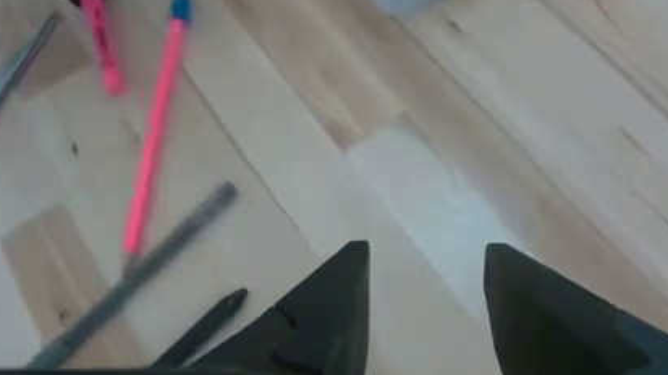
| point <369, 370> z-depth | 25 cm. |
| point <435, 348> or point <251, 202> farther away | Point <251, 202>. |
| point <495, 273> depth value | 10 cm. |
| camera depth of point <531, 231> | 26 cm. |
